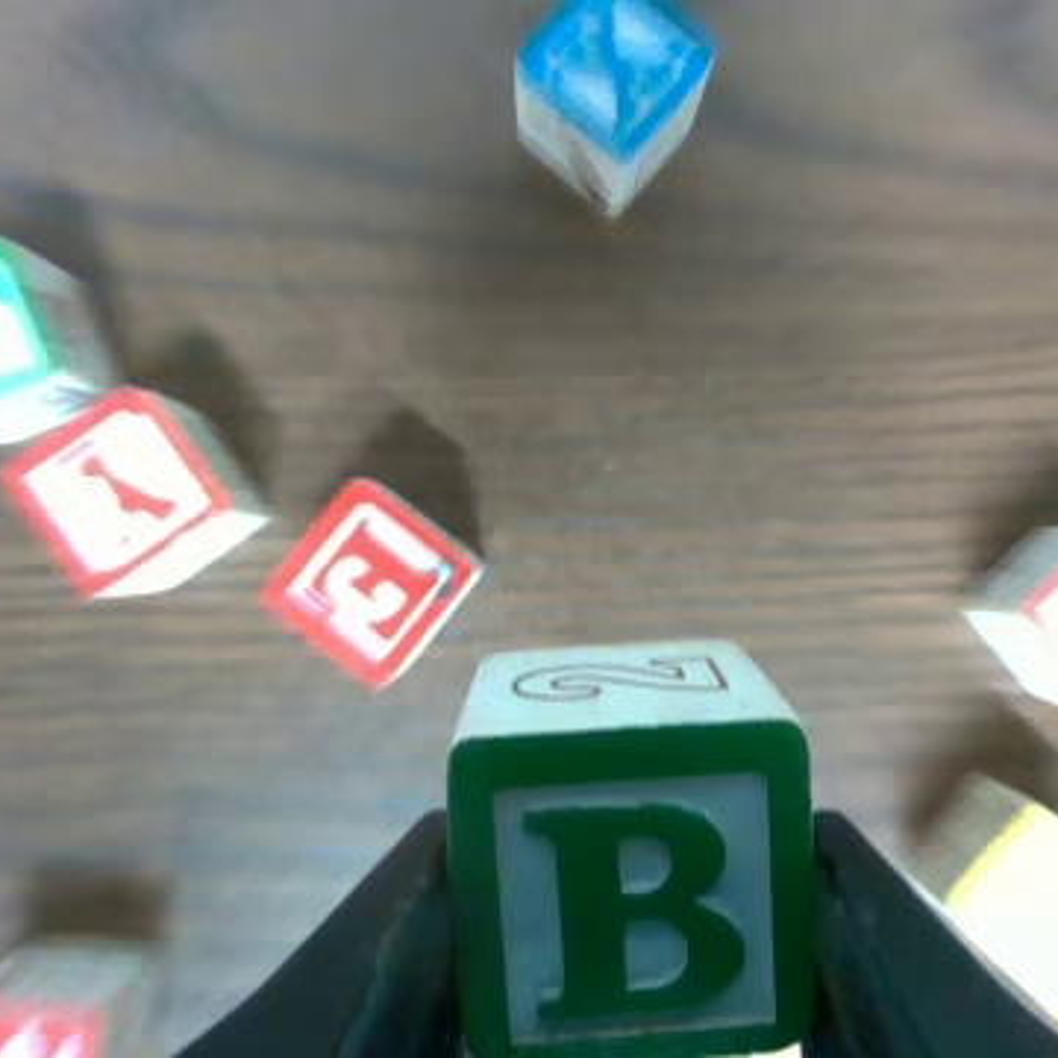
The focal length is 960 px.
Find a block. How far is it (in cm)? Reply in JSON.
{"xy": [627, 759], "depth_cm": 7.7}
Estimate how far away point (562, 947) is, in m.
0.078
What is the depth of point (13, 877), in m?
0.204
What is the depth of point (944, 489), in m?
0.223
